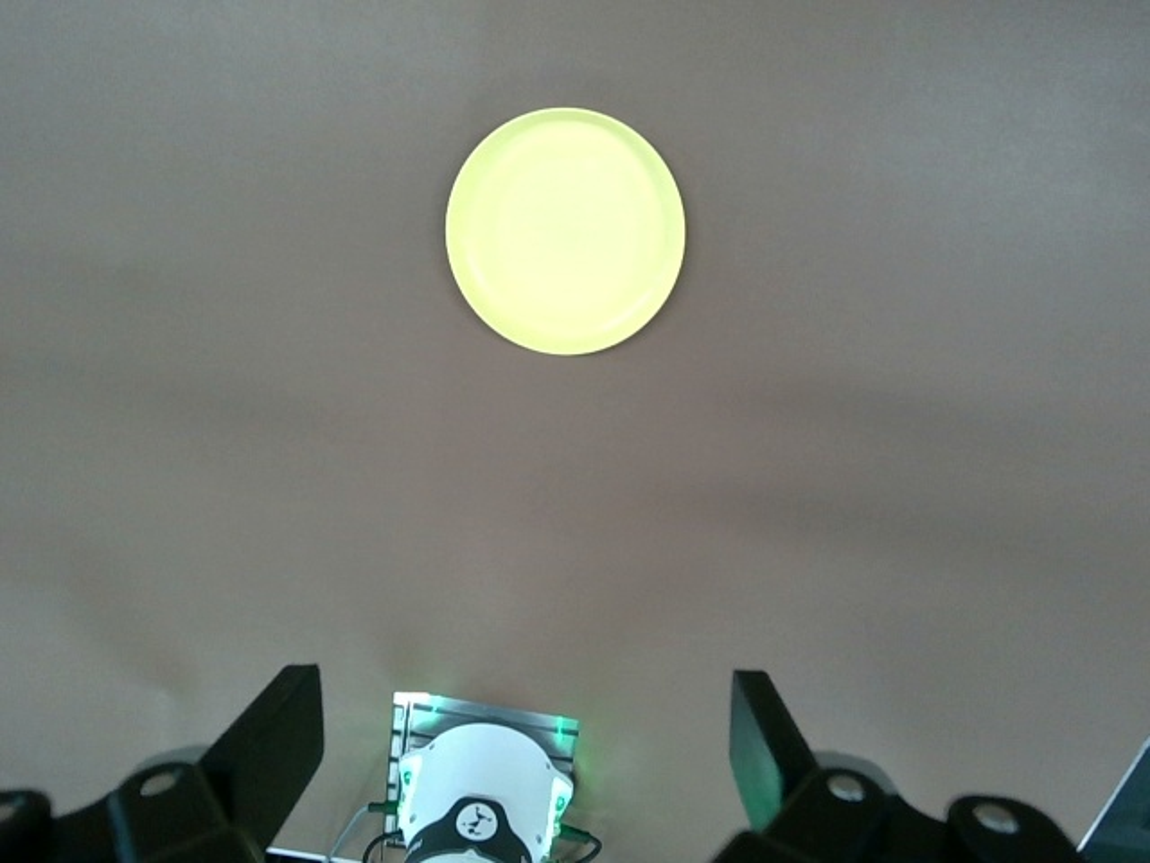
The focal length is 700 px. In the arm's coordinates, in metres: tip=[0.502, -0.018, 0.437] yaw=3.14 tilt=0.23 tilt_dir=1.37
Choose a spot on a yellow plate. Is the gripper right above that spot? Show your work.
Yellow plate: pixel (565, 207)
Spot straight below the gripper: (584, 332)
Gap right in the picture ≈ -0.014 m
Gap up in the picture ≈ 0.097 m
Picture right, in the arm's axes = (cos(yaw), sin(yaw)) = (cos(3.14), sin(3.14)) = (-1.000, 0.002)
Picture up, in the arm's axes = (-sin(yaw), cos(yaw)) = (-0.002, -1.000)
Move = gap right × picture right + gap up × picture up = -0.014 × (-1.000, 0.002) + 0.097 × (-0.002, -1.000) = (0.014, -0.097) m
Target = tip + move = (0.502, -0.018) + (0.014, -0.097) = (0.516, -0.115) m
Length of the move = √(0.014² + (-0.097)²) = 0.098 m
Lined up (within 0.02 m)? 0.098 ≥ 0.02, so no
